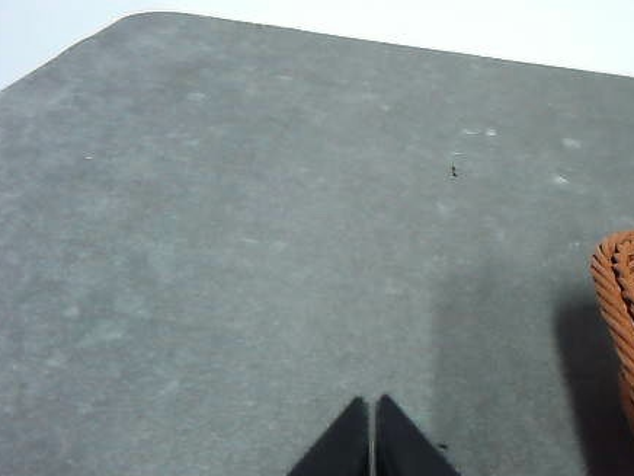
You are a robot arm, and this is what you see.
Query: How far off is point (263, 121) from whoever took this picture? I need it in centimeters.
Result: 52.4
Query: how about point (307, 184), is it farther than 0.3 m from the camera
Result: Yes
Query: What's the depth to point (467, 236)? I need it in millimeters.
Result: 404
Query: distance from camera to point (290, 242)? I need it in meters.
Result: 0.386
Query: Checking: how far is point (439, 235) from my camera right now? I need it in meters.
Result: 0.402
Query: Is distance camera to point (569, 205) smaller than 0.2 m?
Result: No
